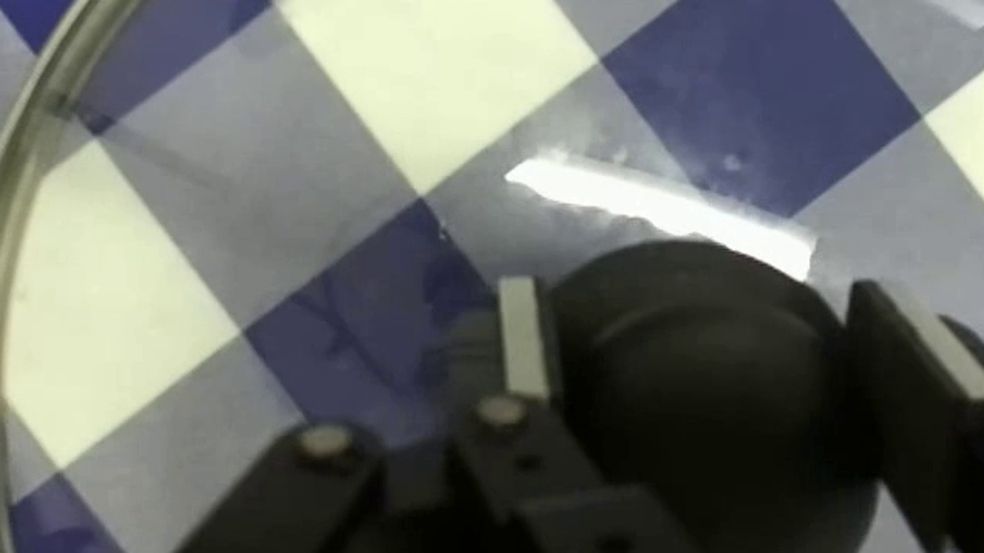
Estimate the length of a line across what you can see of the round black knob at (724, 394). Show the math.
Real size ≈ 5.3 cm
Edge pixels: (580, 267), (868, 522)
Size in the image = √((868 − 580)² + (522 − 267)²) = 385 px
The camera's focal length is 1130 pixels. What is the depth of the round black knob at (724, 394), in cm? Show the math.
Depth = focal length × real size ÷ size in the image = 1130 × 5.3 ÷ 385 = 15.6 cm
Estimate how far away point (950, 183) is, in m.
0.21
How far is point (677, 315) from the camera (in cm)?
15.4
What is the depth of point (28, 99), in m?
0.20
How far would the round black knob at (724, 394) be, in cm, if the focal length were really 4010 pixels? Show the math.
Depth = focal length × real size ÷ size in the image = 4010 × 5.3 ÷ 385 = 55.2 cm
